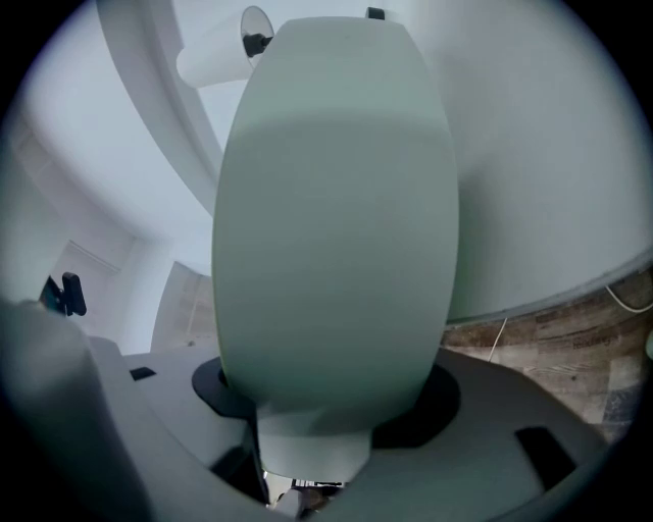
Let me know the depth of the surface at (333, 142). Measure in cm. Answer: 4.8 centimetres
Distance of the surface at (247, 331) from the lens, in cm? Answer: 5.5 centimetres
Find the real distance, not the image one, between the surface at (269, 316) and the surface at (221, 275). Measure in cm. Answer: 2.5 centimetres
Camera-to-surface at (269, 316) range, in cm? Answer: 5.4 centimetres
